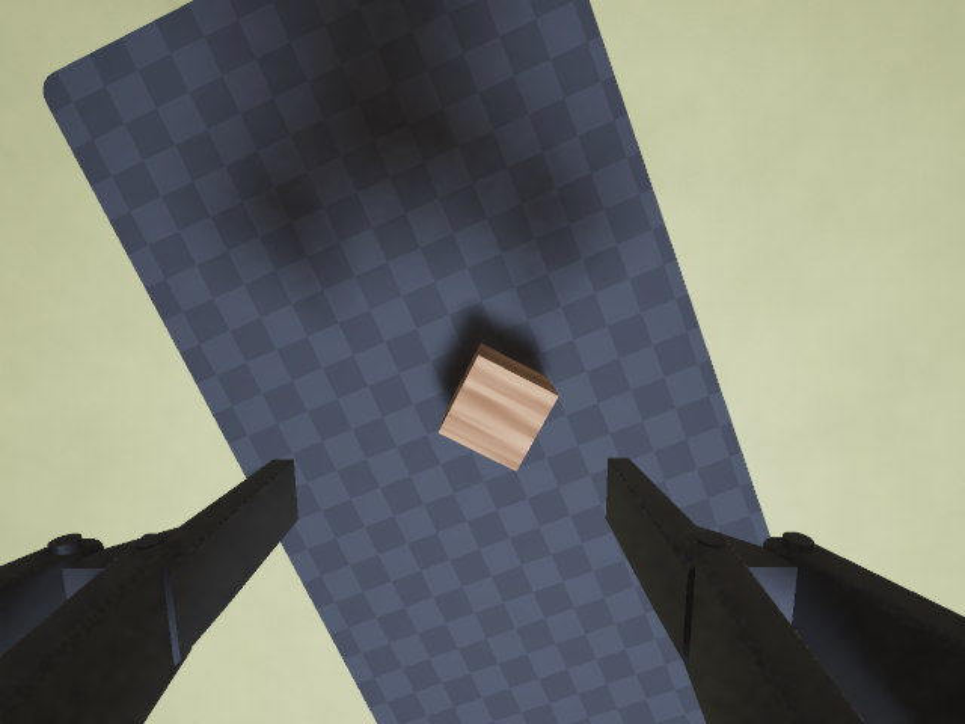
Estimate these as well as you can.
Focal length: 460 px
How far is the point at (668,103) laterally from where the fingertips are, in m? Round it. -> 0.09 m to the right to line up with the point at (668,103).
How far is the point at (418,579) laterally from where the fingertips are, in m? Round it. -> 0.03 m to the left to line up with the point at (418,579).
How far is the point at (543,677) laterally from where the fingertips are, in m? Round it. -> 0.04 m to the right to line up with the point at (543,677).
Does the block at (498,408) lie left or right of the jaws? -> The block at (498,408)? right.
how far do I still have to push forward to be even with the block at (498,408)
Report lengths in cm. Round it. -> That'd be 6 cm.
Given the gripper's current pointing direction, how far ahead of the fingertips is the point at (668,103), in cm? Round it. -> 10 cm in the pointing direction.
